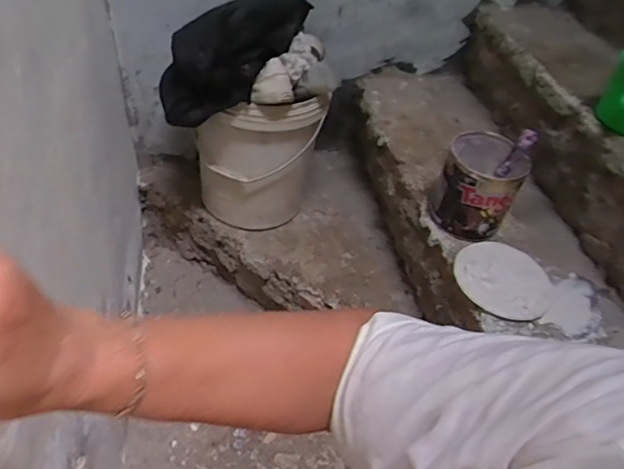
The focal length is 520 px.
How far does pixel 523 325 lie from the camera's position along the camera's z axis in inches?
33.67

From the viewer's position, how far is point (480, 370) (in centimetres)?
28.2

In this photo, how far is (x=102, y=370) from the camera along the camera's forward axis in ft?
0.91

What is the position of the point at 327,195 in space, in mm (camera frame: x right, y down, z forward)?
(42, -102, 1373)

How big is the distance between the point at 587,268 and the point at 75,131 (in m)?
0.92

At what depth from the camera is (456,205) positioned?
3.083 feet

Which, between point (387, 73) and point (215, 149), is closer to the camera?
point (215, 149)

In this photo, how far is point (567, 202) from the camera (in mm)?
1046

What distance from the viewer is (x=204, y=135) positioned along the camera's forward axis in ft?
3.50

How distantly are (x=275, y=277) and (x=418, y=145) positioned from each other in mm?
442

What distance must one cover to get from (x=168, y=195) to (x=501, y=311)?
0.81 metres

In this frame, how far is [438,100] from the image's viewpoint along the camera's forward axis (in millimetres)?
1276

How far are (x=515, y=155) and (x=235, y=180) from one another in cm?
56.8

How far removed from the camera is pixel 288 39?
101.5 cm

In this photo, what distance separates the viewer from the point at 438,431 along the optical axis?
27.7cm

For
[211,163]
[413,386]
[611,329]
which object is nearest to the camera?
[413,386]

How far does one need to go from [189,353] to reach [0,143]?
381mm

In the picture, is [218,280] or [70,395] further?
[218,280]

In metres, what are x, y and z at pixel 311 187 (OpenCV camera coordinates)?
(-0.001, -0.124, 1.374)

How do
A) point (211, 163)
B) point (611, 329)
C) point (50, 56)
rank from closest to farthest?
point (50, 56) → point (611, 329) → point (211, 163)

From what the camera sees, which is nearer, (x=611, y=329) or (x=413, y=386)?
(x=413, y=386)

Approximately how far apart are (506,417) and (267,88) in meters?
0.80

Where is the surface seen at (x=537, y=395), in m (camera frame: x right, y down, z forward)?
(0.109, 0.077, 0.248)
